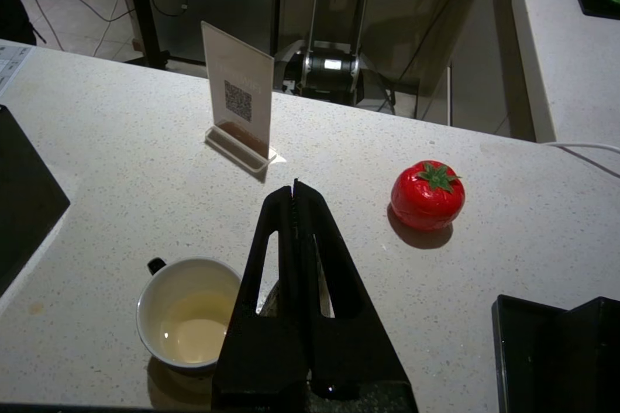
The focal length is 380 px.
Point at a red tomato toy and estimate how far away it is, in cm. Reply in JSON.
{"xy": [428, 188], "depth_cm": 40.7}
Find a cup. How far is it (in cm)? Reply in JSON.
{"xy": [189, 294], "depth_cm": 34.7}
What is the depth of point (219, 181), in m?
0.492
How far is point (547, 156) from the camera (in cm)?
51.7
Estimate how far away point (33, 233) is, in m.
0.423
